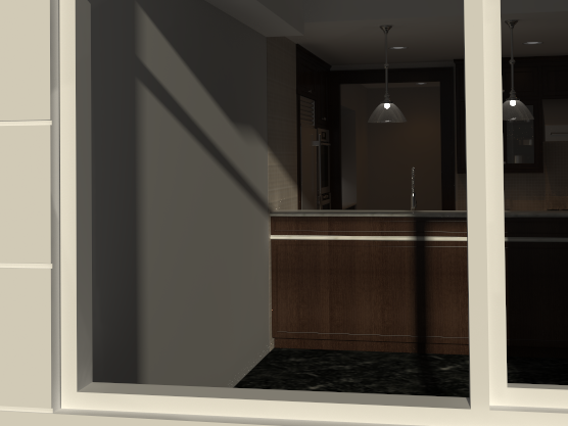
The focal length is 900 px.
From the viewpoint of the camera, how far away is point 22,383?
3.41 metres

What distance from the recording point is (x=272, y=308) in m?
7.28

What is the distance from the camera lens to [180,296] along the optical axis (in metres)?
4.99

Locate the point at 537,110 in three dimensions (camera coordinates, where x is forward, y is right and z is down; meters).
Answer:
(9.67, 2.72, -1.10)

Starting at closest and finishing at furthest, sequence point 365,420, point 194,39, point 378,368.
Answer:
point 365,420
point 194,39
point 378,368

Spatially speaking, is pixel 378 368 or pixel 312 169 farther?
pixel 312 169

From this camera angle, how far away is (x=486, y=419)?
3.19 meters

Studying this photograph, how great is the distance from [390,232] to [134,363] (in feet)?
10.5

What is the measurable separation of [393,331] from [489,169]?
4061 mm

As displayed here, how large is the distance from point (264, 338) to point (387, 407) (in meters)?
3.83

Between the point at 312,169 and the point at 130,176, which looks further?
the point at 312,169

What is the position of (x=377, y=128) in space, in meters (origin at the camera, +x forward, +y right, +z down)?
(13.84, 1.44, -1.31)

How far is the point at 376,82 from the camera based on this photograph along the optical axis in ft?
33.8

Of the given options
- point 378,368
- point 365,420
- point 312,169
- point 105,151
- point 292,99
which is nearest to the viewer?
point 365,420

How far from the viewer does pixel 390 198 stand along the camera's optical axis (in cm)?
1387

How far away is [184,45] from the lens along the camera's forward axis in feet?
16.5

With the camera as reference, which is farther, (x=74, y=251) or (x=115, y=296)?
(x=115, y=296)

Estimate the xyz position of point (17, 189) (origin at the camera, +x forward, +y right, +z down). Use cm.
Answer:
(337, -100, -9)

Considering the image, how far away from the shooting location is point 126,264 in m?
4.20

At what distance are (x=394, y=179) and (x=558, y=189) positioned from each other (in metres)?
4.09

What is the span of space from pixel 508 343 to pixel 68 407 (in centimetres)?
428

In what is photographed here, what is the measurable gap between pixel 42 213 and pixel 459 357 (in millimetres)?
4411

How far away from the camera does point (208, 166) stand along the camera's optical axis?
5516mm
